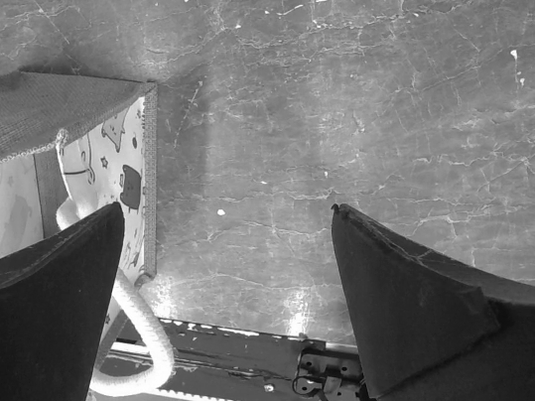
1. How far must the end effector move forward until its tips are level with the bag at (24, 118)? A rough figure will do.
approximately 0.14 m
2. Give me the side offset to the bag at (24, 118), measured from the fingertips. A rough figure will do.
left: 0.16 m
